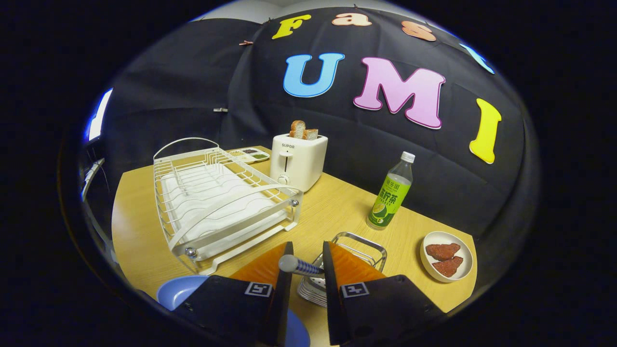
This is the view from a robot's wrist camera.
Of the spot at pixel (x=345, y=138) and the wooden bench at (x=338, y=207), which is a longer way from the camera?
That would be the spot at pixel (x=345, y=138).
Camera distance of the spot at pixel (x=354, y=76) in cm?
Looks like 46.6cm.
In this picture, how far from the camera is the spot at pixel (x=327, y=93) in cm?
Depth: 54.4cm.
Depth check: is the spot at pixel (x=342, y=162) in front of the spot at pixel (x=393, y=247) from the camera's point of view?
nope
